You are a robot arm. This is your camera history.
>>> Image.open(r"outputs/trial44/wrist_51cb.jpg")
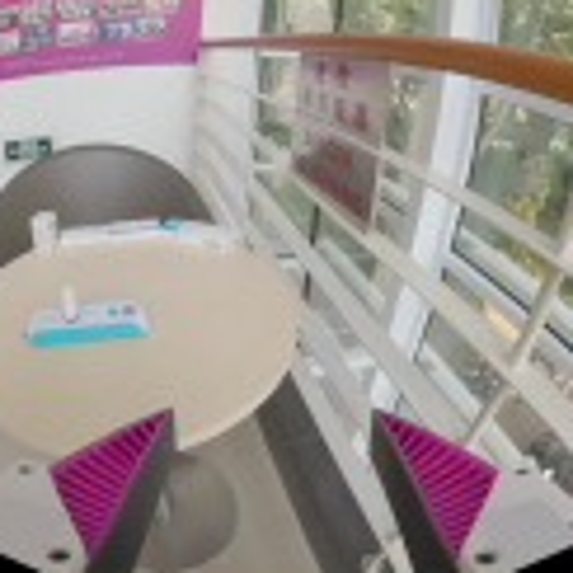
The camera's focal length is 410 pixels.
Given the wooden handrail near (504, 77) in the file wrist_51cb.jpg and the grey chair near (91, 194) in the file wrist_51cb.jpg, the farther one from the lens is the grey chair.
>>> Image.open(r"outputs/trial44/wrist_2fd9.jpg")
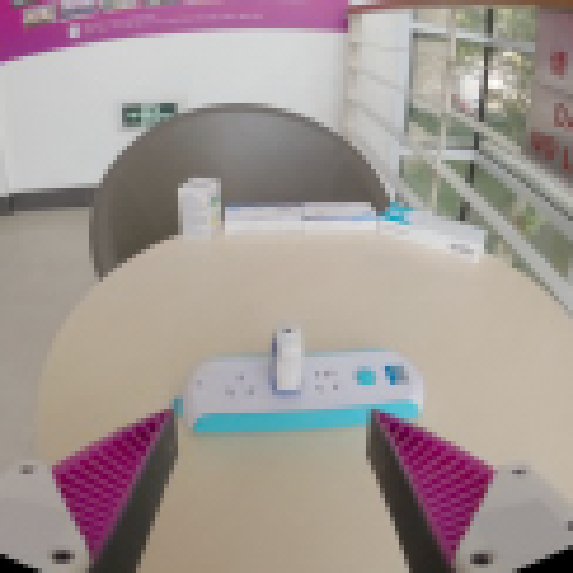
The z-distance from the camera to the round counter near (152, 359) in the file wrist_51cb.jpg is 54.7 cm.
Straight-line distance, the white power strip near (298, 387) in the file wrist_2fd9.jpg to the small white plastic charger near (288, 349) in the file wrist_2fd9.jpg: 4.2 cm.
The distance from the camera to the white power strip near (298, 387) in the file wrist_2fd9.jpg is 30.6 cm.
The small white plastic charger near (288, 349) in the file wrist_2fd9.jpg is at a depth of 28.1 cm.
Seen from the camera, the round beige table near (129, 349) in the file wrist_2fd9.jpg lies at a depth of 37.4 cm.
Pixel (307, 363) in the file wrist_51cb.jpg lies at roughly 118.0 cm from the camera.
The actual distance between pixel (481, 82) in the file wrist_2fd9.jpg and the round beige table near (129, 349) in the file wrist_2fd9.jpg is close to 270.5 cm.
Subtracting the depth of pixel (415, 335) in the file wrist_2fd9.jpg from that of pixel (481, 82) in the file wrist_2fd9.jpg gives 180.8 cm.
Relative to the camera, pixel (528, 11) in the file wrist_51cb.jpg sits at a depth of 112.6 cm.
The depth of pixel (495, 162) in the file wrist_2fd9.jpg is 233.3 cm.
